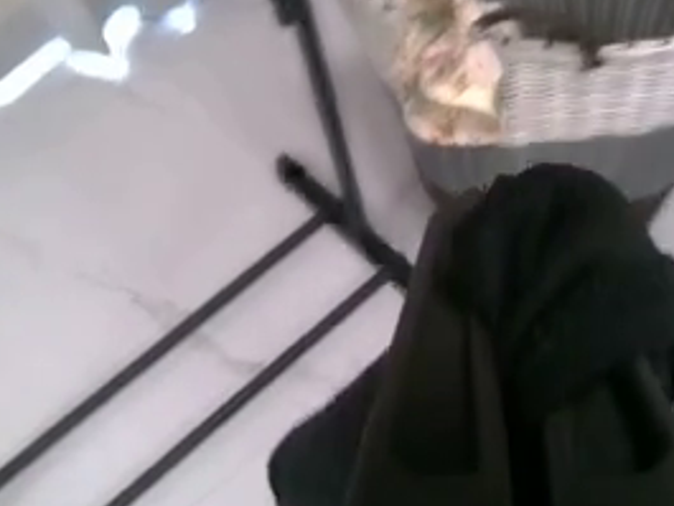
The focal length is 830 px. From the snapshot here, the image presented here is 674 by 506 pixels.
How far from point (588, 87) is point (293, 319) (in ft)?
1.799

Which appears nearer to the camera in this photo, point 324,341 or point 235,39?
point 324,341

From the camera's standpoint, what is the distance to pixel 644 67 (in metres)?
0.770

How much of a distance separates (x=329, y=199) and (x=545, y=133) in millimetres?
450

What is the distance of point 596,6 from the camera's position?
1.070 m

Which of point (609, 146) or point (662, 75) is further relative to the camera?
point (609, 146)

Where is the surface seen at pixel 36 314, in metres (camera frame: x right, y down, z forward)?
(-0.429, 0.089, 1.250)

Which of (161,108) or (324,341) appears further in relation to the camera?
(161,108)

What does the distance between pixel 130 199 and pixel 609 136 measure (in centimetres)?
77.7

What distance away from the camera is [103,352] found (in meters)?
1.196

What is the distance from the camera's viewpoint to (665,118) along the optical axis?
847mm

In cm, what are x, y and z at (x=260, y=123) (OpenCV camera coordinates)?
(-11.9, -21.4, 138.4)

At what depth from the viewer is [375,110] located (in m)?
1.349

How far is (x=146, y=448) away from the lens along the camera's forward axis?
1.104 metres

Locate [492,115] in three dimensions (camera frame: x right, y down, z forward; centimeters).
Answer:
(15.2, -13.2, 78.3)

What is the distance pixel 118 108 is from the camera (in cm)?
145.3

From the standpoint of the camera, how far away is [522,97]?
81.2 cm

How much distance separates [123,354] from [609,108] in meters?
0.739

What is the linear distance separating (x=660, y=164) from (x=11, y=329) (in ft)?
3.028

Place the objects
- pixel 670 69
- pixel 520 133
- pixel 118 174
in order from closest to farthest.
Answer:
pixel 670 69 → pixel 520 133 → pixel 118 174

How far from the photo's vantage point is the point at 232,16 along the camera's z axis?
1.542 meters

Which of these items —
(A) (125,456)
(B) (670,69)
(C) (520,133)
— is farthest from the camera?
(A) (125,456)

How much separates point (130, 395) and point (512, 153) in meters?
0.612
